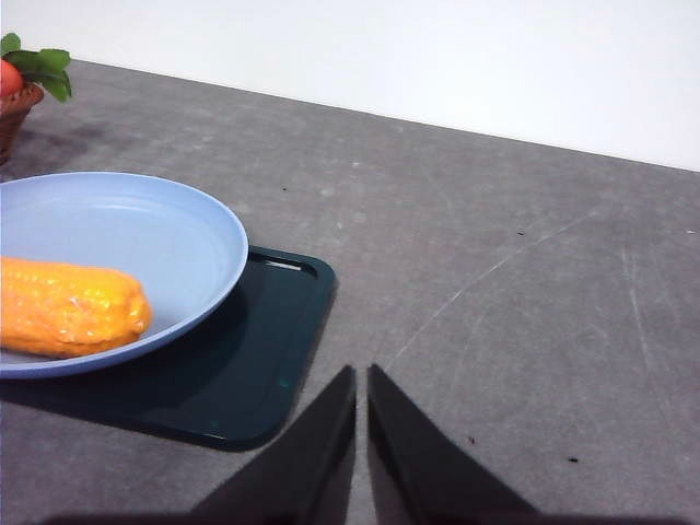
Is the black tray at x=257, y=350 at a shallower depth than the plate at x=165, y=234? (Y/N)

Y

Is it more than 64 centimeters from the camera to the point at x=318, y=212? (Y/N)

N

